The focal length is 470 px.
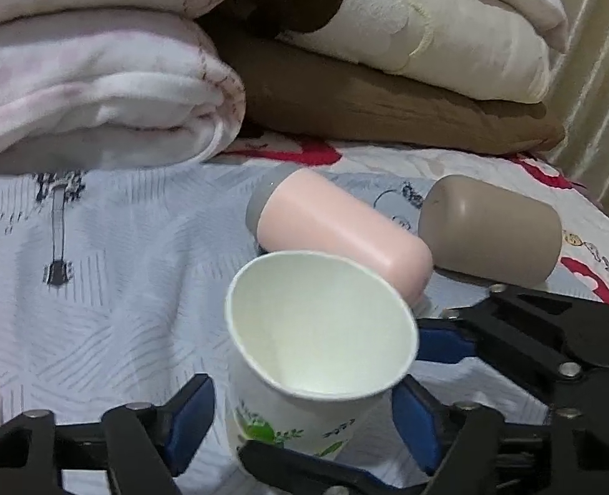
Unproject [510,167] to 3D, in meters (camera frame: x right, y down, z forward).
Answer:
(0.340, -0.136, 0.714)

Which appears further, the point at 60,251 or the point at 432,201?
the point at 432,201

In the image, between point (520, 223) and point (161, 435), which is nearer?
point (161, 435)

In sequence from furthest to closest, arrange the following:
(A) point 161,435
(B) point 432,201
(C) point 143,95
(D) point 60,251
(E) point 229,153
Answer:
(E) point 229,153, (B) point 432,201, (C) point 143,95, (D) point 60,251, (A) point 161,435

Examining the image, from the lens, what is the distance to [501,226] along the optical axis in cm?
33.0

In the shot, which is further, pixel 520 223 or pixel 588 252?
pixel 588 252

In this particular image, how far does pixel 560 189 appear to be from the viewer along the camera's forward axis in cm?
73.8

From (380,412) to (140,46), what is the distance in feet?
1.001

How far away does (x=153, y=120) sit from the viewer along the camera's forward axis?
0.350 meters

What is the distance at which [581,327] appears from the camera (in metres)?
0.156

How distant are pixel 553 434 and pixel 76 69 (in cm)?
35.0

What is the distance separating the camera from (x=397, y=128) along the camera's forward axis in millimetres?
607

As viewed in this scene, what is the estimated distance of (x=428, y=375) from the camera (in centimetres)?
26.1

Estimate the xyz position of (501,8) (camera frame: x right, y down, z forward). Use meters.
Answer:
(0.301, -0.371, 0.601)

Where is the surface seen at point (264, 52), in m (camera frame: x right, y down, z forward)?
(-0.046, -0.226, 0.505)

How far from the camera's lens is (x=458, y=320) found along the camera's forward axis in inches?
7.20

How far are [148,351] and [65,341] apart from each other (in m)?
0.045

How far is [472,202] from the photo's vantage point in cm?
33.2

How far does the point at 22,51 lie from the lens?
0.905ft

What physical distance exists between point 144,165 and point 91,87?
82mm

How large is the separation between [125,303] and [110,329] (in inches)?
0.79

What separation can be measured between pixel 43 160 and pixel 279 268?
0.846ft

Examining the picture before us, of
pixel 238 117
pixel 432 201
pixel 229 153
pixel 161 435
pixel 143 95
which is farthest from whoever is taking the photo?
pixel 229 153
